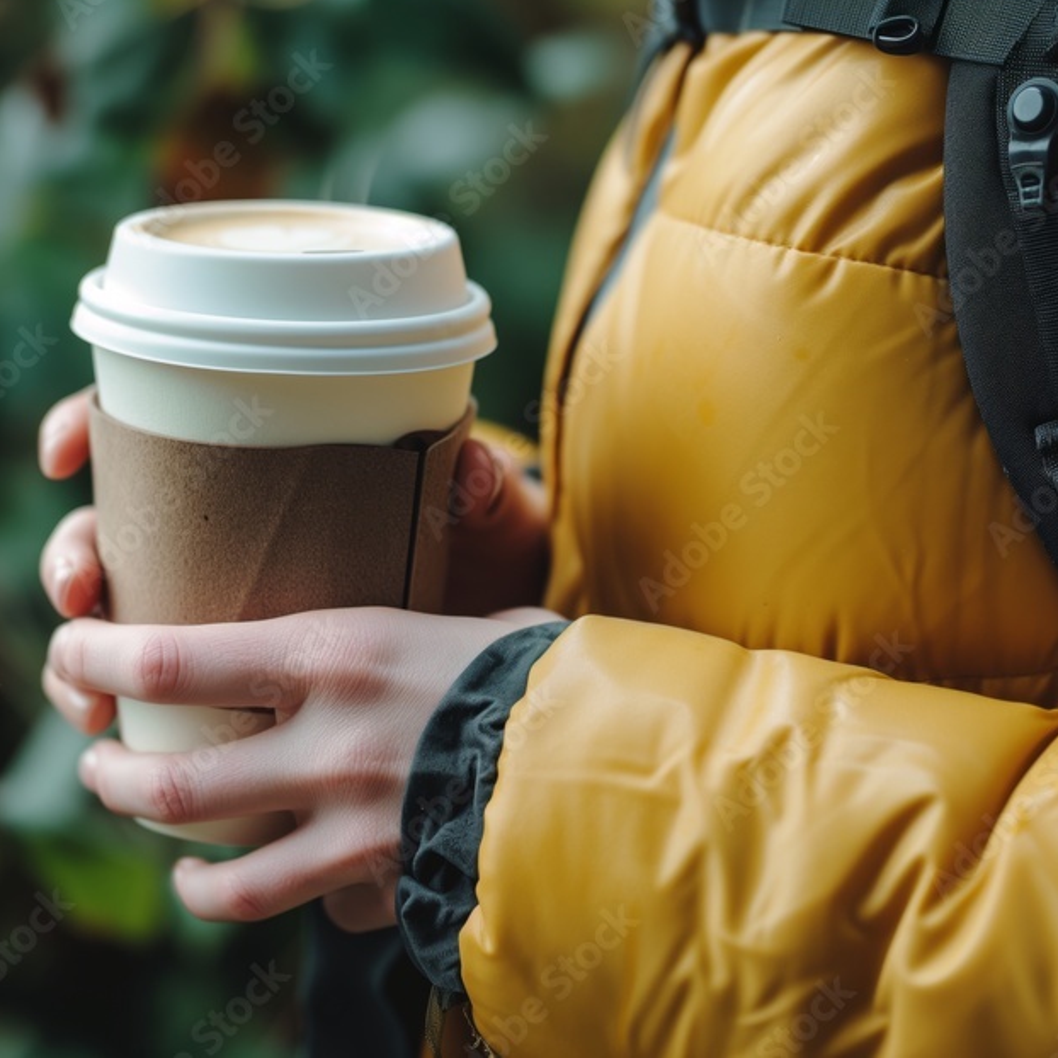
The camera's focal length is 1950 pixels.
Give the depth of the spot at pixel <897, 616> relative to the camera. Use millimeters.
402
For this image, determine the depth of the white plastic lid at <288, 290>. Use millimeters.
421
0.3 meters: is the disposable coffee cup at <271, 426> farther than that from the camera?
yes
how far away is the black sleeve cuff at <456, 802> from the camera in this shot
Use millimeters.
404
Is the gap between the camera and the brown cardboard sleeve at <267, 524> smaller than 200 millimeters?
no
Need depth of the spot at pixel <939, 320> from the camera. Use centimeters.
39.2
